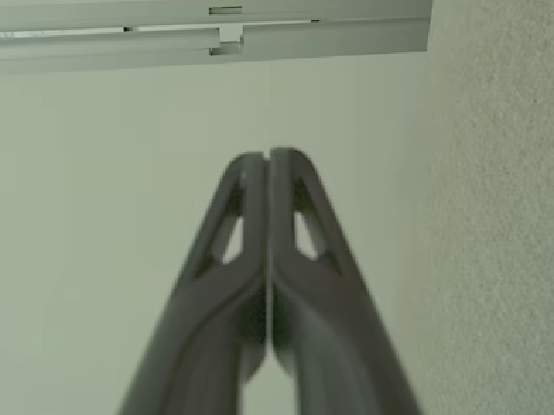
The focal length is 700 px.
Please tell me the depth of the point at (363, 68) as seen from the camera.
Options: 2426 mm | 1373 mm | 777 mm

777 mm

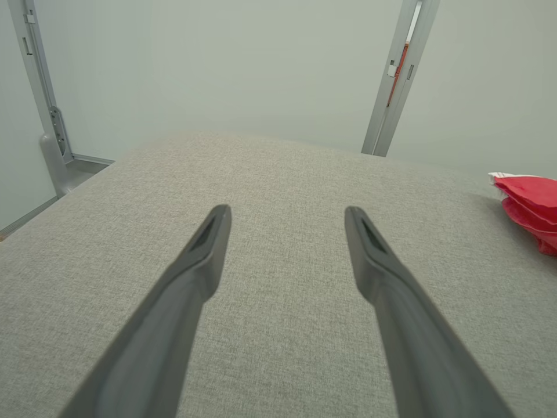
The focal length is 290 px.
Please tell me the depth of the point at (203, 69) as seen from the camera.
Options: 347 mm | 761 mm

761 mm

